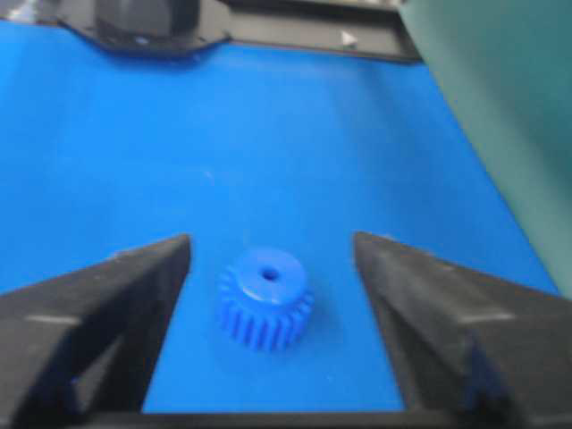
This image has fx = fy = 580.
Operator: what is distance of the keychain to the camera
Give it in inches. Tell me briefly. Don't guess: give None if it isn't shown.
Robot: None
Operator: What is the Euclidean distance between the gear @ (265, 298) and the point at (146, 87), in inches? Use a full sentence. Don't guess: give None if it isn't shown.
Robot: Going straight from the gear @ (265, 298) to the point at (146, 87) covers 14.0 inches.
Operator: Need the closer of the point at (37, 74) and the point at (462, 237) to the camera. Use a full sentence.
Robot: Of the point at (37, 74) and the point at (462, 237), nearest the camera position is the point at (462, 237).
